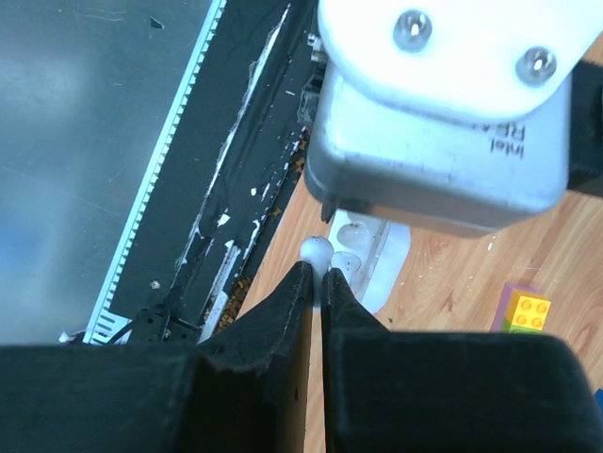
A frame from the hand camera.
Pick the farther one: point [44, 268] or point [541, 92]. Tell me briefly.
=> That's point [44, 268].
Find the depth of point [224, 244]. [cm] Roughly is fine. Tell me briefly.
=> Close to 44 centimetres.
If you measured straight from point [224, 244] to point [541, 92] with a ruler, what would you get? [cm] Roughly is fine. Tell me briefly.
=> About 40 centimetres, straight-line.
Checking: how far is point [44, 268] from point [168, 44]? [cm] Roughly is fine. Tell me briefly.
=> Close to 27 centimetres.
